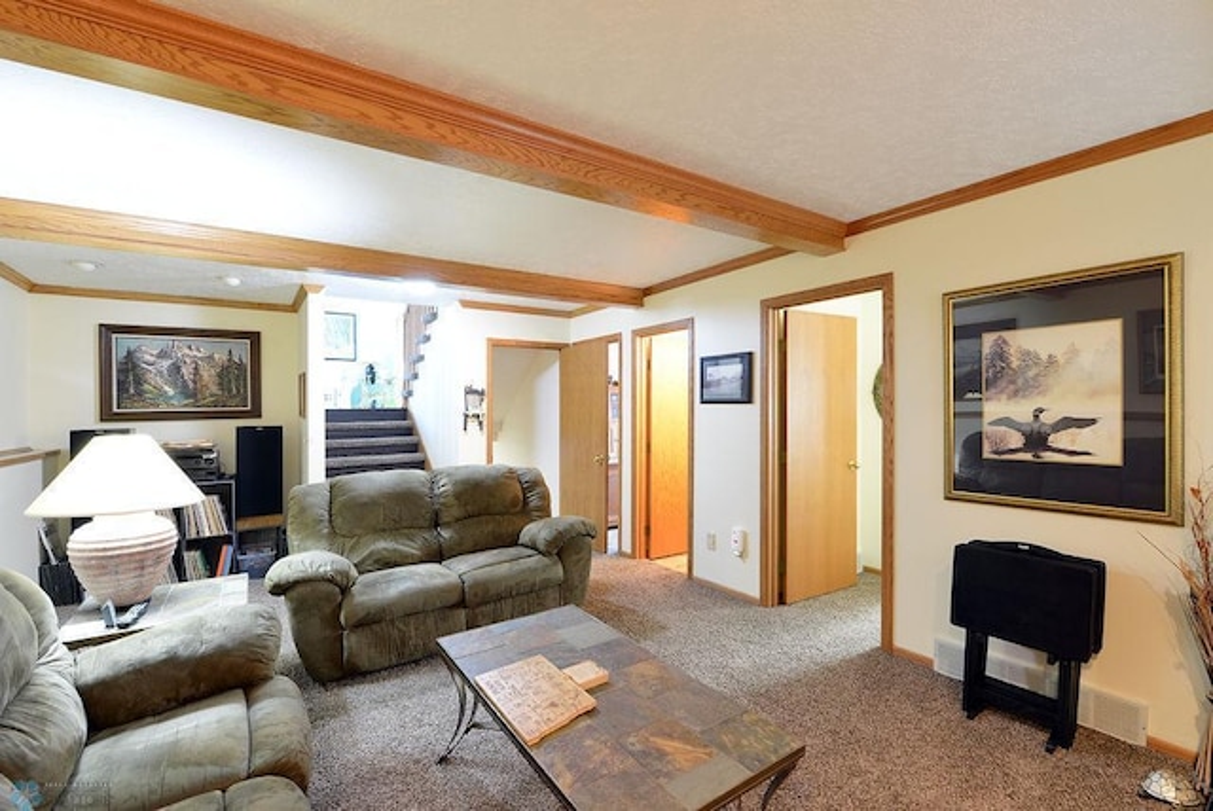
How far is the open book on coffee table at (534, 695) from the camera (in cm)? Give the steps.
Edges: (473, 679), (595, 706)
Actual span: about 38.2 cm
Span in the image = sqrt((595 - 473)^2 + (706 - 679)^2) = 125 px
Focal length: about 540 px
Depth = focal length * actual span / span in the image = 540 * 38.2 / 125 = 165.0 cm
